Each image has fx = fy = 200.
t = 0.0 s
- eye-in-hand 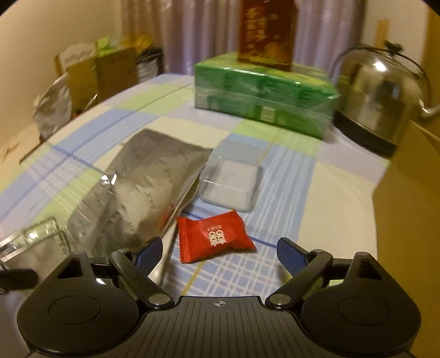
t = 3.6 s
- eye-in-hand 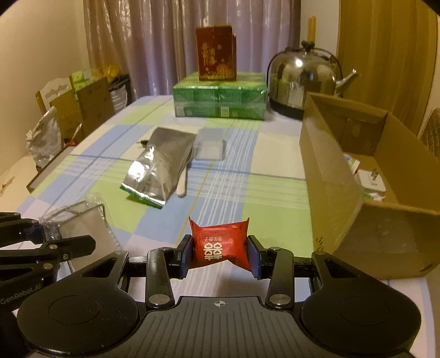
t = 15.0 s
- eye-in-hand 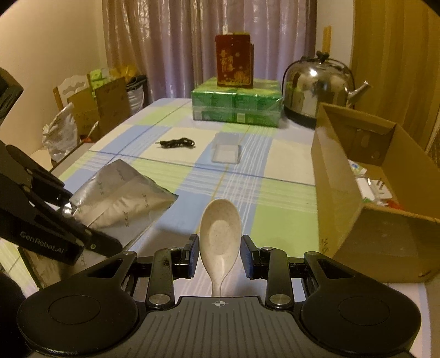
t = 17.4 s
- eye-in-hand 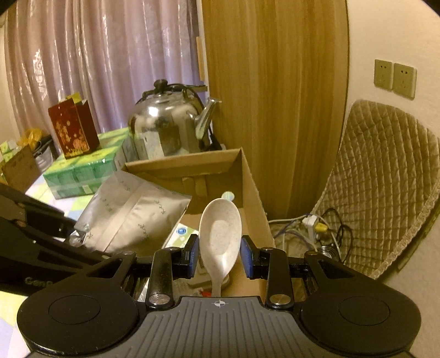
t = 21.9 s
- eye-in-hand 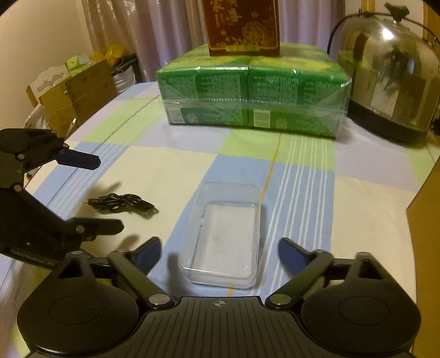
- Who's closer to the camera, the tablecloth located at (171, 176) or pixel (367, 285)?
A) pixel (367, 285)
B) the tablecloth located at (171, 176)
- A
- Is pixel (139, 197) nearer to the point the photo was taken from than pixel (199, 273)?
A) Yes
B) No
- B
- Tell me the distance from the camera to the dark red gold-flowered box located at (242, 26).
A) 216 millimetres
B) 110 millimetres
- A
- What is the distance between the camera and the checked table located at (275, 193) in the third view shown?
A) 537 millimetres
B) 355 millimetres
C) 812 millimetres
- B
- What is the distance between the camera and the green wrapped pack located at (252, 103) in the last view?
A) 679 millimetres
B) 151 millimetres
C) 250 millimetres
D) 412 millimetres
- C
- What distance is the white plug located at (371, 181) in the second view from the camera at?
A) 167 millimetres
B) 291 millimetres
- B
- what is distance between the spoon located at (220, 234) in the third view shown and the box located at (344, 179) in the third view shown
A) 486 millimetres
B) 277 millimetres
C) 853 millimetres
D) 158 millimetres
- D
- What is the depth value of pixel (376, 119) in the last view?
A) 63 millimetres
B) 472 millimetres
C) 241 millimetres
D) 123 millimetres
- C
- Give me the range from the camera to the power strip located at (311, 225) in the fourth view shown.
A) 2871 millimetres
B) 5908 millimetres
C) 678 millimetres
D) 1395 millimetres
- C
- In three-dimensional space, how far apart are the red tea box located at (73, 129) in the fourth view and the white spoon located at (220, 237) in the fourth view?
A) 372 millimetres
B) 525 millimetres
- B
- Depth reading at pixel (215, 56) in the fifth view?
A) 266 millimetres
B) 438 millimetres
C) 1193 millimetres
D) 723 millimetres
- A
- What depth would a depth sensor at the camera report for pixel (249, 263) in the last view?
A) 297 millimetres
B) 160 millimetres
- B
